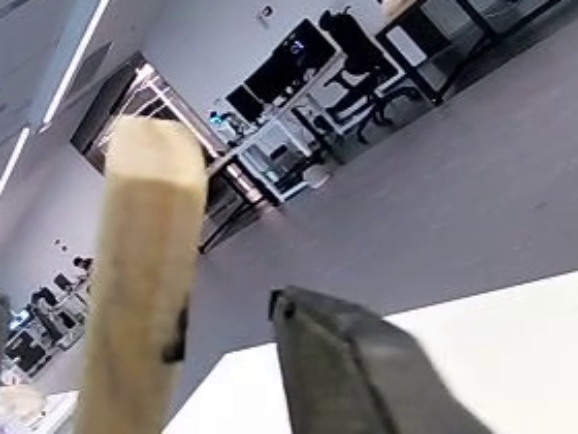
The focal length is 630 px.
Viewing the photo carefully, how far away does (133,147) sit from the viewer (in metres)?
0.090

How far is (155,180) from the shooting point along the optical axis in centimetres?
8.5

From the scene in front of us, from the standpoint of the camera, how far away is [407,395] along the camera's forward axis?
0.235ft

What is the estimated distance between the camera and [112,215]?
8.7cm

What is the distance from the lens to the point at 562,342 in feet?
1.482

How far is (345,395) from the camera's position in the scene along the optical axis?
2.98 inches

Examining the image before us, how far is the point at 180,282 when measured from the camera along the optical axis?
8.9cm

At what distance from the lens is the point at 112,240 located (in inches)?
3.42
